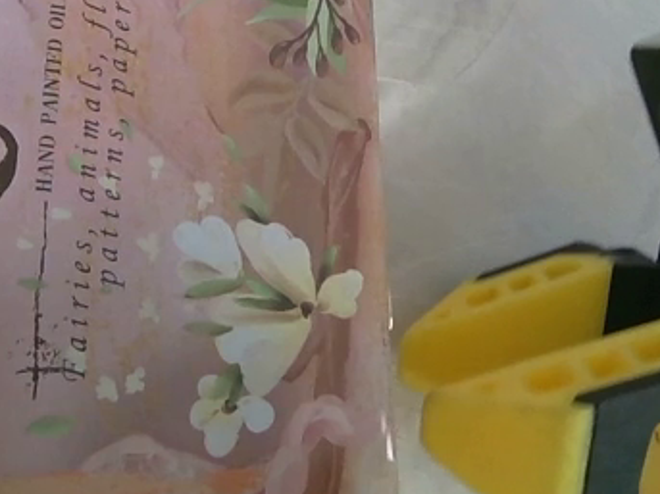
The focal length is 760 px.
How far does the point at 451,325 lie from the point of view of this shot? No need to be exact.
From the lens, the point at 451,325 is about 0.21 m away.
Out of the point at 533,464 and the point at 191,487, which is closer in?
Weighing the point at 533,464 against the point at 191,487 for camera distance, the nearer is the point at 191,487.
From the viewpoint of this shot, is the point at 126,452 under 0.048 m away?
Nope
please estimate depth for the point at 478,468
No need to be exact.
The point at 478,468 lies at roughly 0.17 m from the camera.
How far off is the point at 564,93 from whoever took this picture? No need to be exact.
The point at 564,93 is at a depth of 0.29 m.
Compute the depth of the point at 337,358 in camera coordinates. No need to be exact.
From the viewpoint of this photo, the point at 337,358 is 0.13 m away.
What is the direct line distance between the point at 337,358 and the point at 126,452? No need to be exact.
The Euclidean distance from the point at 337,358 to the point at 126,452 measures 0.04 m.
